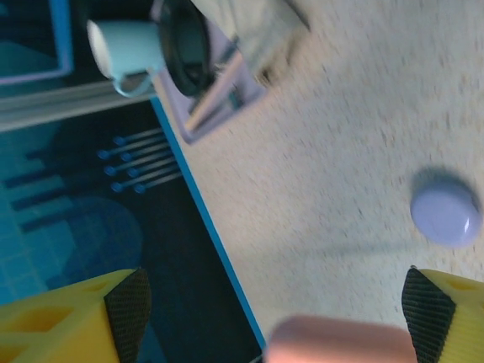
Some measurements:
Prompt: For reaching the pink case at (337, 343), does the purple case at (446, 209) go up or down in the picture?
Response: down

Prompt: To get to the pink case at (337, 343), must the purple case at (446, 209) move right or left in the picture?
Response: left

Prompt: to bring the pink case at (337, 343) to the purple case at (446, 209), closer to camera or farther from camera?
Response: farther

